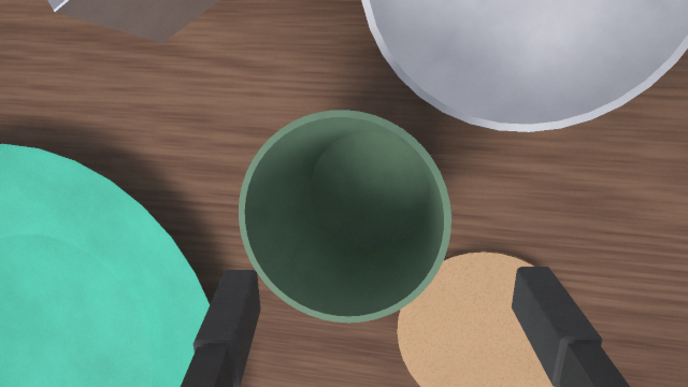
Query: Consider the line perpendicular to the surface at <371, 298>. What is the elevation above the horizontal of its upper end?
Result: approx. 3 degrees
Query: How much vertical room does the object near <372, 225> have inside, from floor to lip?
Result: approx. 6.9 centimetres
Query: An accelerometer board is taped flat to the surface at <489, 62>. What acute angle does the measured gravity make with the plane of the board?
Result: approx. 63 degrees
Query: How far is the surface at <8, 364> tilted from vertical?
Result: approx. 90 degrees
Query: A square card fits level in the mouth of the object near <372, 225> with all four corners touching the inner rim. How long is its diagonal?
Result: approx. 7.0 centimetres
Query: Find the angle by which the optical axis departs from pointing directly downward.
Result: approx. 14 degrees
